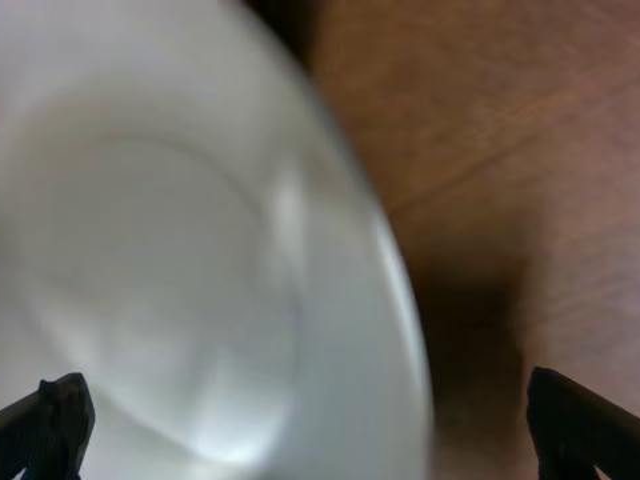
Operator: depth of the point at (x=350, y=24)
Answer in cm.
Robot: 10.7 cm.
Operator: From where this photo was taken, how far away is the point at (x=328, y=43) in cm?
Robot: 10.9 cm.
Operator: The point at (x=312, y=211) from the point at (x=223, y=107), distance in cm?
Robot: 4.0 cm.
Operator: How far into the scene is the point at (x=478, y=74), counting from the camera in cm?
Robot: 9.8 cm.
